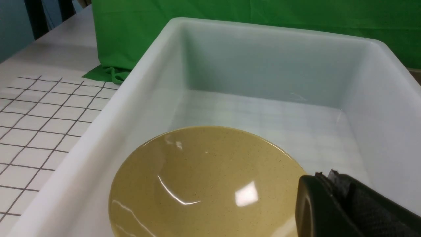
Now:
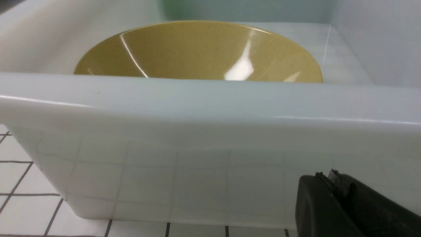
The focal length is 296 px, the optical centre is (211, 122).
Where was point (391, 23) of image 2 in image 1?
[393, 143]
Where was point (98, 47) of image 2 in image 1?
[131, 159]
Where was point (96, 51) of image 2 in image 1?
[129, 164]
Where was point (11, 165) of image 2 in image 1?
out of view
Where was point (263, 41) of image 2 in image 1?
[273, 156]
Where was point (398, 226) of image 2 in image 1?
on the gripper
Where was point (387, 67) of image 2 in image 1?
[385, 183]
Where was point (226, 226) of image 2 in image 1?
out of view
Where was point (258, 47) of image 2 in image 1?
[268, 160]
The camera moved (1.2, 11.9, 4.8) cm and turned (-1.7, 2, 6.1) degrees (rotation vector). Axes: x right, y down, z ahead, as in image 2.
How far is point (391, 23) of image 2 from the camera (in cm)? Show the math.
Match in image 1: (393, 143)
Lens distortion: small
With the camera's turn undone = (393, 143) rotated by (1.7, -2, -6.1) degrees = (380, 115)
Shift in y = 115 - 23 = 92 px
Pixels from centre = 115 - 122 = -7 px
Depth = (focal length × move down - pixels from centre × move ahead) / shift = (296 × 11.9 - (-7) × 4.8) / 92 = (3522.4 - (-33.6)) / 92 = 3556 / 92 = 38.7 cm
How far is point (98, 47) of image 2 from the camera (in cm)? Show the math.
Match in image 1: (131, 159)
Lens distortion: small
With the camera's turn undone = (131, 159) rotated by (1.7, -2, -6.1) degrees = (124, 159)
Shift in y = 159 - 47 = 112 px
Pixels from centre = 159 - 122 = 37 px
Depth = (focal length × move down - pixels from centre × move ahead) / shift = (296 × 11.9 - 37 × 4.8) / 112 = (3522.4 - 177.6) / 112 = 3344.8 / 112 = 29.9 cm
